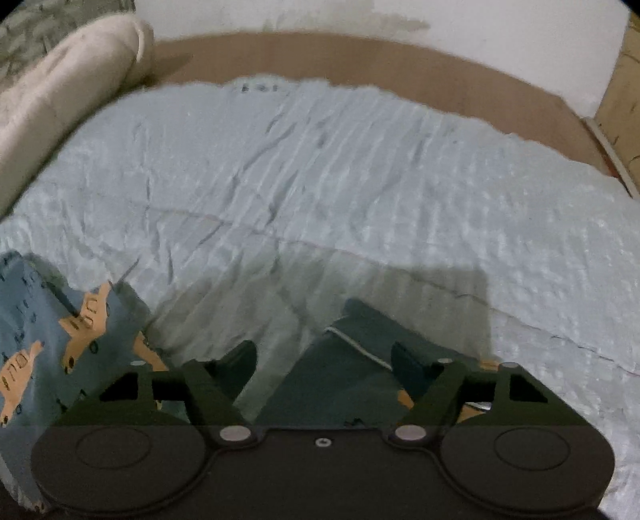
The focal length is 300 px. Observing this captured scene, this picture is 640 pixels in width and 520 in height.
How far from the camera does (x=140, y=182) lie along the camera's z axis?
31.3 cm

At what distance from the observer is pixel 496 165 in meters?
0.30

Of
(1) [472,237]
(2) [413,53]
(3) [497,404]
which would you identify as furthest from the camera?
(2) [413,53]

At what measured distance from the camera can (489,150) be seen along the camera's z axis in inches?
12.63

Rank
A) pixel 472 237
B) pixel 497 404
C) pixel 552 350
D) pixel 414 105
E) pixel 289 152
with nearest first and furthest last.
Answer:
pixel 497 404 → pixel 552 350 → pixel 472 237 → pixel 289 152 → pixel 414 105

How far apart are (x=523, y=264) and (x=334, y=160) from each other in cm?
22.0

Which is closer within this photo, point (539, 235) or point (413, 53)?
point (539, 235)

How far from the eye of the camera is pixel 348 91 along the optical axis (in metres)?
0.40

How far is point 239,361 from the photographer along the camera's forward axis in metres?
0.12

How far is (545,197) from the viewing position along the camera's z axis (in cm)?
28.4

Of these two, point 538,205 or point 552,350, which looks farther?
point 538,205

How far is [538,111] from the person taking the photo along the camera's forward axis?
577 millimetres

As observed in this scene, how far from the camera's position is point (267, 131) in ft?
1.14

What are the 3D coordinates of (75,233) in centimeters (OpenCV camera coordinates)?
(-30.5, -5.1, 27.1)

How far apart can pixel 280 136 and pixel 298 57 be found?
1.810 feet

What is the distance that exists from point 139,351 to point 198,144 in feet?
0.94

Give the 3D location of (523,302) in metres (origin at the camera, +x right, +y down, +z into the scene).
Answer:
(0.173, 0.024, 0.218)

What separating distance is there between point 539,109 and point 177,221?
3.000 ft

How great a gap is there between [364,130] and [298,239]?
0.589 ft

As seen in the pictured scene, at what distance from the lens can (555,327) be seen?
0.20 metres

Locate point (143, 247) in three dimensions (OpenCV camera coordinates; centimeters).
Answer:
(-17.6, -2.7, 25.5)

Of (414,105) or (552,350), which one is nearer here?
(552,350)

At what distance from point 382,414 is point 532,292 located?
0.18 metres
